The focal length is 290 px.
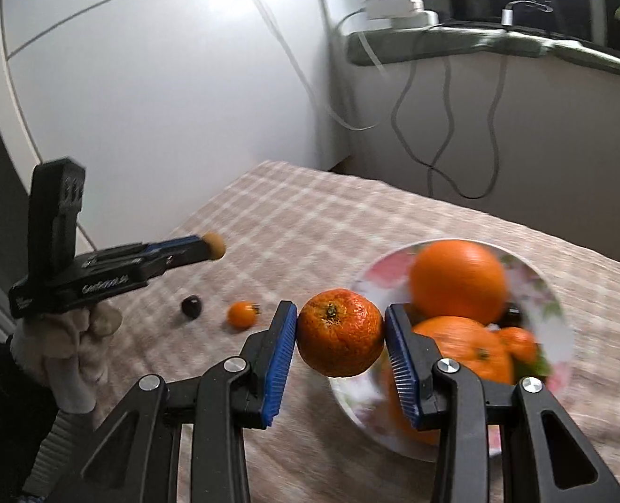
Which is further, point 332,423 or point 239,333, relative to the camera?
point 239,333

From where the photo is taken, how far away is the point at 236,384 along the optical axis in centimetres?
7.5

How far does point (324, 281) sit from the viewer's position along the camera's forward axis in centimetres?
27.9

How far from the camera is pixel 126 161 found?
0.36 metres

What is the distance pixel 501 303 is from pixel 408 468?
12.3 centimetres

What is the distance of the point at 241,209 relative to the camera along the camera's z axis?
0.42 metres

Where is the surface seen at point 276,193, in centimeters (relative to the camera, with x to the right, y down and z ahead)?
(-5.1, -8.6, 42.3)

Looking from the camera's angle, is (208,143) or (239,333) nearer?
(239,333)

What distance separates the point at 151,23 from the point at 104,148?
0.676ft

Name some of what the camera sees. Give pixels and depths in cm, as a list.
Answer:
- mandarin [341, 338]: 10.7 cm
- small orange kumquat [242, 313]: 25.5 cm
- floral plate [382, 270]: 23.1 cm
- cloth [312, 232]: 33.8 cm
- dark round fruit [192, 306]: 27.5 cm

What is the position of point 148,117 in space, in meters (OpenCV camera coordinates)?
(-0.256, -0.201, 0.363)

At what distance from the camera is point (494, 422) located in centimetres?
6.0

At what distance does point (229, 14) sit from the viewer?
0.37 m

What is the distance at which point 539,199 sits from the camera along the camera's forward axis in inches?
17.39

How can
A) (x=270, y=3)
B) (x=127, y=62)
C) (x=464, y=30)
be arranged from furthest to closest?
(x=270, y=3) > (x=464, y=30) > (x=127, y=62)

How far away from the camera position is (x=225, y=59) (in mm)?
409

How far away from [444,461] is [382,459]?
0.446 ft

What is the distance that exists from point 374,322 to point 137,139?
0.43 meters
